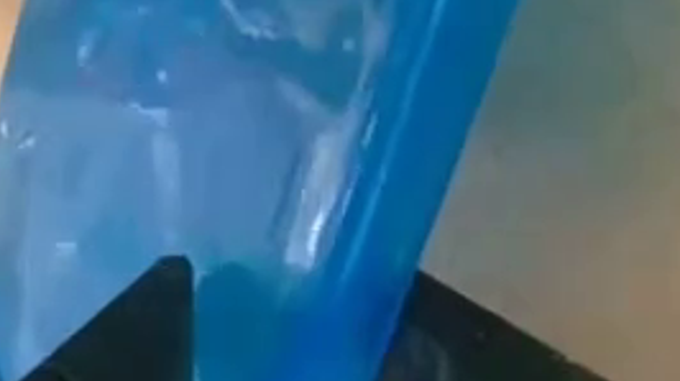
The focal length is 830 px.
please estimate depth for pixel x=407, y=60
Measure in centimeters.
8.6 cm.

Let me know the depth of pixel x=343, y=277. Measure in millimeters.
Pixel x=343, y=277 sits about 89 mm away.

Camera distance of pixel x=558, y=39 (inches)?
The camera is 4.2 in from pixel x=558, y=39.

